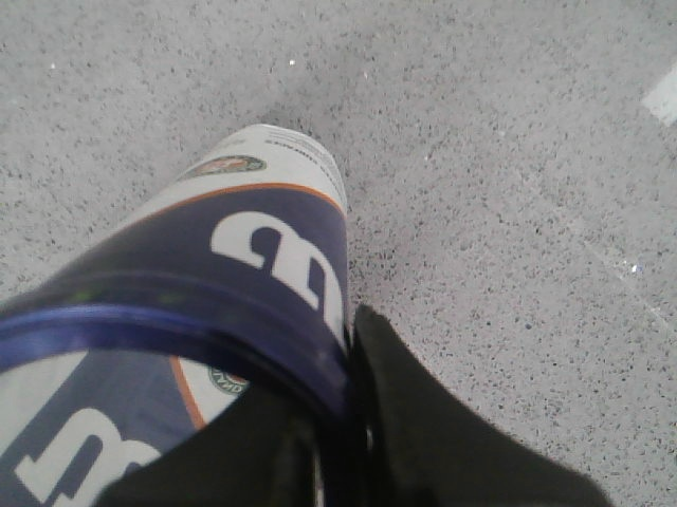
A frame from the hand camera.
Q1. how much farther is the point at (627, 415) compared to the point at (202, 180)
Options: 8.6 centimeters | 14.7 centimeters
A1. 14.7 centimeters

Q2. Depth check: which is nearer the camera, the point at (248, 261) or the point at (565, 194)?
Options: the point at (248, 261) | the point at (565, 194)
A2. the point at (248, 261)

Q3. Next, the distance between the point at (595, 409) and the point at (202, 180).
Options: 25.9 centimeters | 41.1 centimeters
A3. 25.9 centimeters

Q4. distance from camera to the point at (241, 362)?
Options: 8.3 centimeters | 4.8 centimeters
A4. 8.3 centimeters

